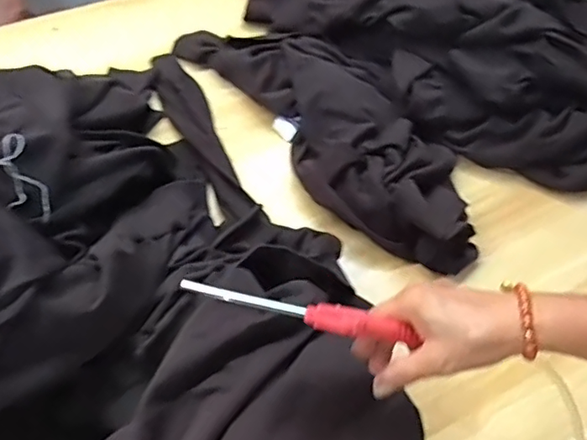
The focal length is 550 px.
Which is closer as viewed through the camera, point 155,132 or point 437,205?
point 437,205

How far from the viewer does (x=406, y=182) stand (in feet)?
2.259

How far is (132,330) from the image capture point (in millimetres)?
537

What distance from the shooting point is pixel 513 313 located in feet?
1.288

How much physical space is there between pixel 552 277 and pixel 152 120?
1.956 feet

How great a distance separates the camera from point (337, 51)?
2.831 feet

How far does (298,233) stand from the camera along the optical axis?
69.0 centimetres

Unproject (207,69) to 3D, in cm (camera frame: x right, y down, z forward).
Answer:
(-14.1, -24.5, 89.0)

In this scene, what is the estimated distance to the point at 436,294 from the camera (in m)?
0.424

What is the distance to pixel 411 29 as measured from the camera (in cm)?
78.8

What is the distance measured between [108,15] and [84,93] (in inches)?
16.24

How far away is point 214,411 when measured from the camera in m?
0.448

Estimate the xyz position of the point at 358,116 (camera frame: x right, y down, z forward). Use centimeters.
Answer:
(9.0, -14.4, 76.7)

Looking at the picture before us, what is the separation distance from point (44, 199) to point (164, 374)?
0.197 meters

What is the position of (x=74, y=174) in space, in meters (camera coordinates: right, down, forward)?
(-0.214, -0.045, 0.531)

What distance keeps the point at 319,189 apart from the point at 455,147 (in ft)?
0.741

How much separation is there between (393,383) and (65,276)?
0.989ft

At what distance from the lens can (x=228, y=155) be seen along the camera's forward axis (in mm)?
804

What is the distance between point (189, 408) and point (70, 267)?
171 millimetres

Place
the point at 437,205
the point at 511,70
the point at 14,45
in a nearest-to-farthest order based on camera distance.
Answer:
1. the point at 437,205
2. the point at 511,70
3. the point at 14,45

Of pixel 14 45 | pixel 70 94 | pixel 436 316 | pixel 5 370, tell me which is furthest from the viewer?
pixel 14 45

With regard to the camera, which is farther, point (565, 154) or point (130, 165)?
point (565, 154)
